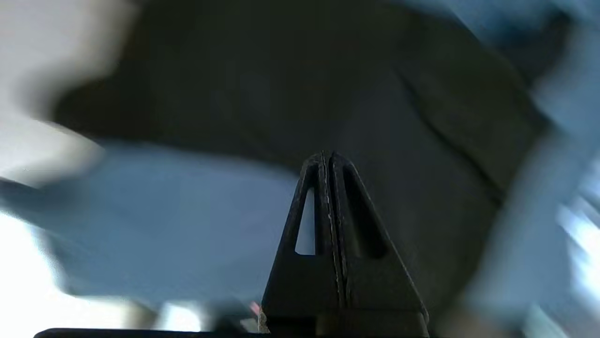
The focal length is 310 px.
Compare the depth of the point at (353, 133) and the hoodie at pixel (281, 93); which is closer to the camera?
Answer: The hoodie at pixel (281, 93)
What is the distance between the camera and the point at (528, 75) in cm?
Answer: 53.9 cm
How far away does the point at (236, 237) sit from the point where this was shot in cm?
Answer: 33.7 cm
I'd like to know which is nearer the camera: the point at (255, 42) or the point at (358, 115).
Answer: The point at (255, 42)
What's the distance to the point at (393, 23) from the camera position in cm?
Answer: 39.2 cm
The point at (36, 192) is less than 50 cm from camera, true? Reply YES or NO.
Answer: YES
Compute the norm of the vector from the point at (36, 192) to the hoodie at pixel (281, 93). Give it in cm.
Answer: 25.2 cm
